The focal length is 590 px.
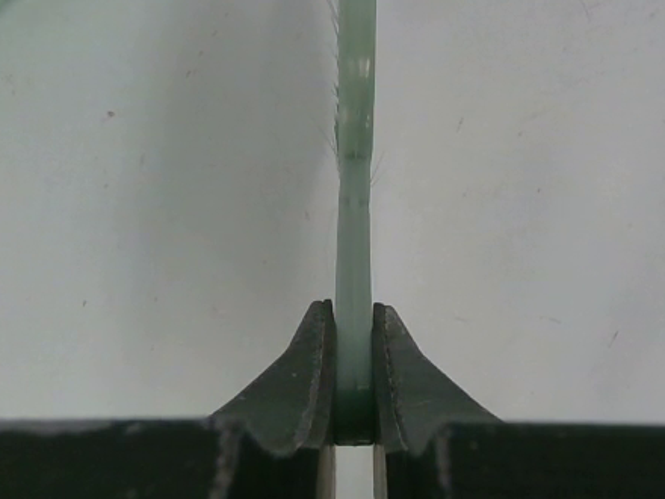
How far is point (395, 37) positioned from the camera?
37.7 cm

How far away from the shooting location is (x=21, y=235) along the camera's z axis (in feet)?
1.303

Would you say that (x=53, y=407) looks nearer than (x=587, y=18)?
No

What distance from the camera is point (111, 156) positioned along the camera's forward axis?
1.283ft

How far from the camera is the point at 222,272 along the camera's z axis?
393 millimetres

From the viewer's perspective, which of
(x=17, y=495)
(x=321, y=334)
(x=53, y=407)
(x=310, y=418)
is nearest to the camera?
(x=17, y=495)

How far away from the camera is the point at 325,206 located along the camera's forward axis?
0.387 meters

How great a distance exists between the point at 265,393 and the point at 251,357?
1.031 feet

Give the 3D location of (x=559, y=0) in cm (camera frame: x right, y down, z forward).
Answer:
(14.7, -16.2, 37.1)

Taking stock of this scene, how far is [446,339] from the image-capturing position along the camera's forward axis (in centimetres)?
39.0

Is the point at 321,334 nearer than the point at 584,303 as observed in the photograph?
Yes

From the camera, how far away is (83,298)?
1.307 feet

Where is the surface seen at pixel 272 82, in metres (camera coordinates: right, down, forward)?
(-0.039, -0.110, 0.383)

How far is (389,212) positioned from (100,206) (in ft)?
0.626

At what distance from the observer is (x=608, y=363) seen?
1.268ft

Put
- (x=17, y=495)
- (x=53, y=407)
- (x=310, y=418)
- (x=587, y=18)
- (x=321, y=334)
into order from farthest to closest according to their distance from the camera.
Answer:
(x=53, y=407) → (x=587, y=18) → (x=321, y=334) → (x=310, y=418) → (x=17, y=495)

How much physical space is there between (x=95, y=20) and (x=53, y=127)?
0.076 m

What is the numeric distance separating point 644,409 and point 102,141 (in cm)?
40.6

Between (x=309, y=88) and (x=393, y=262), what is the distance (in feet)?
0.414

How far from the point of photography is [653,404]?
0.388 metres

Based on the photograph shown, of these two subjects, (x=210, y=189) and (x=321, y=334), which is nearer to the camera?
(x=321, y=334)

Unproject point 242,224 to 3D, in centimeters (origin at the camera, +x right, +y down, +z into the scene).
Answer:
(-6.0, -1.7, 39.0)
